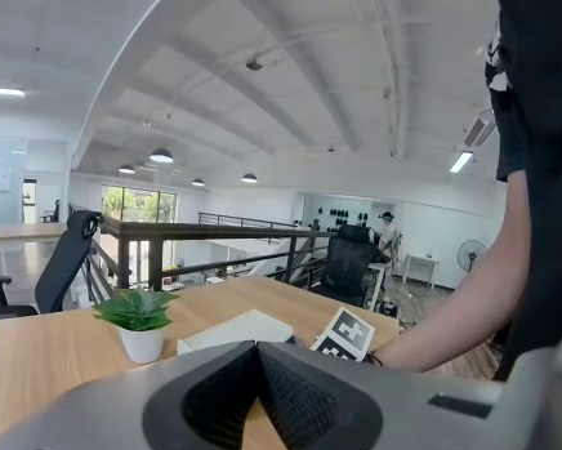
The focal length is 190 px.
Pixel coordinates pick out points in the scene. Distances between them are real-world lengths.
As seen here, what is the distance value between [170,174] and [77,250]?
6.091 m

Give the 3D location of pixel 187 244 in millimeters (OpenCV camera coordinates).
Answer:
(-2721, 531, 5273)

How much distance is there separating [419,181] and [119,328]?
6217 millimetres

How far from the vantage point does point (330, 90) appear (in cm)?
338.7

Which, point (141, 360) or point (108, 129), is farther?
point (108, 129)

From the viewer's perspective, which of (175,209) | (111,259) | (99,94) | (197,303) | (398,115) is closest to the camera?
(197,303)

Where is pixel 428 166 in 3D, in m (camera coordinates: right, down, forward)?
(3.990, -1.634, 4.705)

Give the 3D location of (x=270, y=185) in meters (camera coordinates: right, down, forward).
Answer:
(-0.334, -1.271, 6.169)

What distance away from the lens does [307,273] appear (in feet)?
6.554

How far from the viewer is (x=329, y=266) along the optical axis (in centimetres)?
218.7

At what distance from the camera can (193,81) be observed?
3262 millimetres

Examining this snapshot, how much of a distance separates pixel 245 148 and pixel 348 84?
3.963m

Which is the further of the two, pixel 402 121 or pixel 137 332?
pixel 402 121

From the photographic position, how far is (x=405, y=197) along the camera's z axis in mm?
4888

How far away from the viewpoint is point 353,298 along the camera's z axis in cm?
183.2

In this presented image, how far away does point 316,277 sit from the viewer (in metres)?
2.246

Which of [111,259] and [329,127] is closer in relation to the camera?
[111,259]

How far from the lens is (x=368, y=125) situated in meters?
4.336

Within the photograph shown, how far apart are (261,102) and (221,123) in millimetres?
1352

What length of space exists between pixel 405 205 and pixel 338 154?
7.658 ft

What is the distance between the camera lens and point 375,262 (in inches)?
95.65

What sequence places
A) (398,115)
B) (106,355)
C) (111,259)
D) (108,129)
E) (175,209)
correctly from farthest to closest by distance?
1. (175,209)
2. (108,129)
3. (398,115)
4. (111,259)
5. (106,355)

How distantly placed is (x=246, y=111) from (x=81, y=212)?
451.1 centimetres
